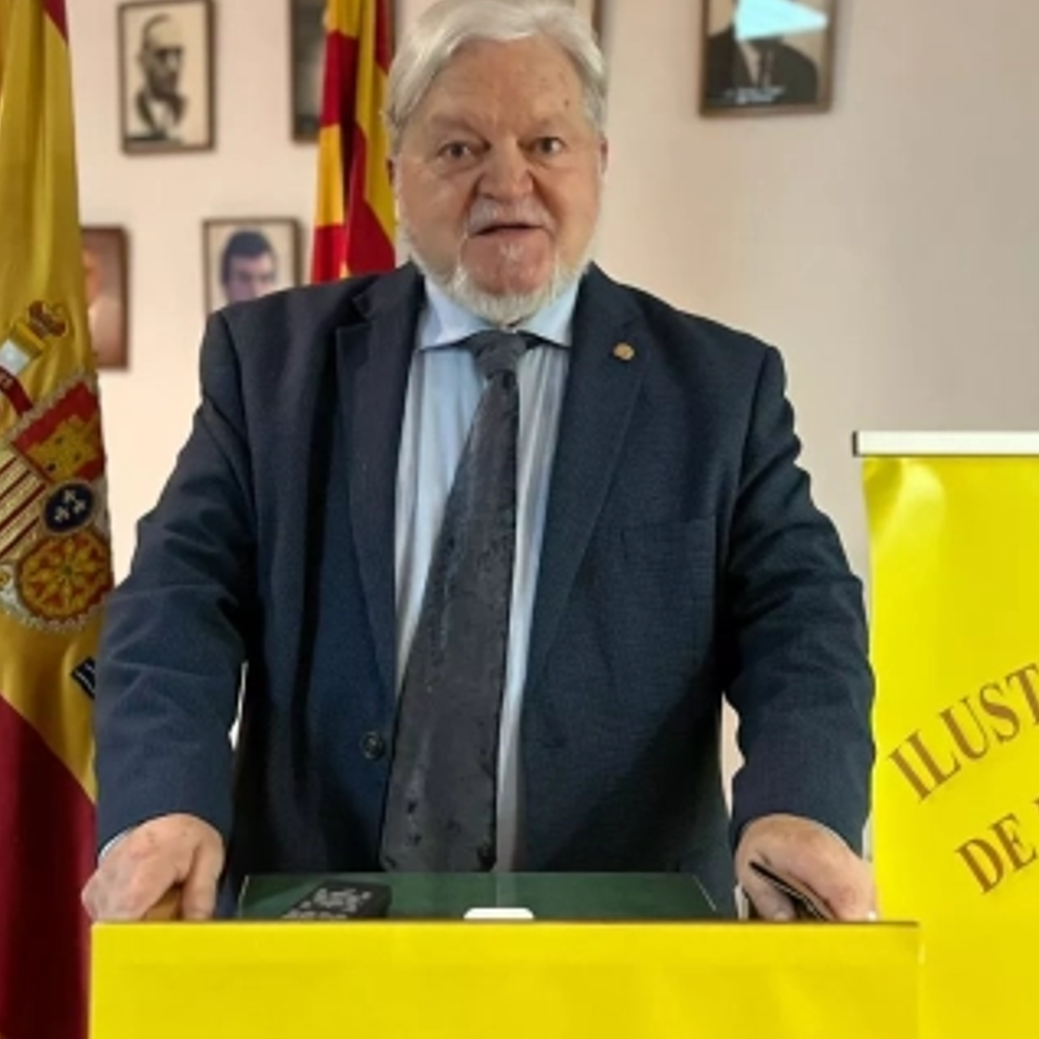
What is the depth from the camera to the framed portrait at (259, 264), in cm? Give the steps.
Edges: (203, 264), (304, 264)
Physical span across the line of sight ≈ 18.1 cm
Span in pixels = 304 - 203 = 101 px
Focal length ≈ 1510 px
Depth = focal length × physical span / span in pixels = 1510 × 18.1 / 101 = 270.6 cm
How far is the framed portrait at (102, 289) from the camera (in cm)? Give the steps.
Edges: (105, 225), (111, 370)
Physical span across the line of sight ≈ 27.2 cm
Span in pixels = √((111 - 105)² + (370 - 225)²) = 145 px
Depth = focal length × physical span / span in pixels = 1510 × 27.2 / 145 = 283.3 cm
